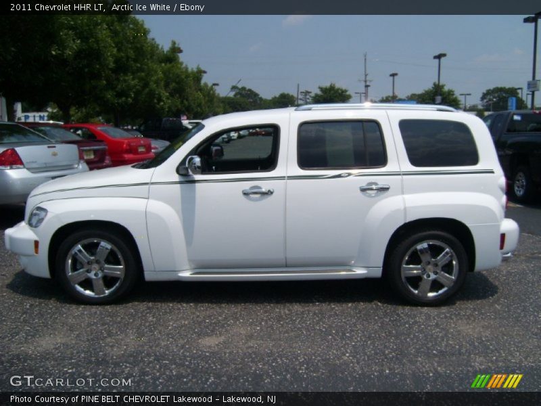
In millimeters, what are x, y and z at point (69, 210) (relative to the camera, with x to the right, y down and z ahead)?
(-1728, 61, 4453)

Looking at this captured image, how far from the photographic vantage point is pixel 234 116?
15.8 feet

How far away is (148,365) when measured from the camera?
11.8 feet

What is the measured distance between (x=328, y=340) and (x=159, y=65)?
26872mm

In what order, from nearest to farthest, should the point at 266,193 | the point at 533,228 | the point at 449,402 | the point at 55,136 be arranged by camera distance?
the point at 449,402 < the point at 266,193 < the point at 533,228 < the point at 55,136

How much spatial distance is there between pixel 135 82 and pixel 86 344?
18.5 metres

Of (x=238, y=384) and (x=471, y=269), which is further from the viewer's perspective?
(x=471, y=269)

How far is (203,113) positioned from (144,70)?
22130 mm

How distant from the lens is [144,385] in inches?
131

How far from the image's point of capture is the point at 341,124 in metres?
4.64

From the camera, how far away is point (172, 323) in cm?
429

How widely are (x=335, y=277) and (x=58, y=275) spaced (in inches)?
96.8

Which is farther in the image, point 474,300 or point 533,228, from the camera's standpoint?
point 533,228

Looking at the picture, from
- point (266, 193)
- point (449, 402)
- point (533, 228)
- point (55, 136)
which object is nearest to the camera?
point (449, 402)

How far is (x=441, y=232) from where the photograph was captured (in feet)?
14.9

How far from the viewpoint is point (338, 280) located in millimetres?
5441

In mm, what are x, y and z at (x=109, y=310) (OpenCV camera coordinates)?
(-1409, 947, 4535)

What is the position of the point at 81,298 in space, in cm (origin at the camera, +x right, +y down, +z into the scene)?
(-168, 84, 459)

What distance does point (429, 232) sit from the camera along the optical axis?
454 cm

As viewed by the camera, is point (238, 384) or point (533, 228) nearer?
point (238, 384)

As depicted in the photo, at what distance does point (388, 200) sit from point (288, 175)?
90cm

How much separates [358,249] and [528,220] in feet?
17.9

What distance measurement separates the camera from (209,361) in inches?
143
